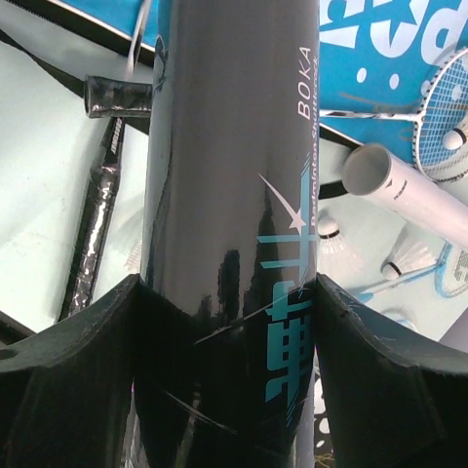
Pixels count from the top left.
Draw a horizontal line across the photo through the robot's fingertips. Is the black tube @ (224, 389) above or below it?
below
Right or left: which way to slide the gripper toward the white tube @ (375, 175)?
right
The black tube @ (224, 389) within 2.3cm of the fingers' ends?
no
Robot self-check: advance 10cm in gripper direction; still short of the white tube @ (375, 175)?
yes
